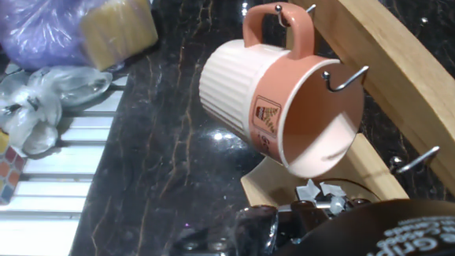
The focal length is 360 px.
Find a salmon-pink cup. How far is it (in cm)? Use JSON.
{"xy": [264, 94], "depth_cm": 22.8}
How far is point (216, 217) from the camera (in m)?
0.36
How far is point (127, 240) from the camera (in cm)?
34.7
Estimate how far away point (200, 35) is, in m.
0.53
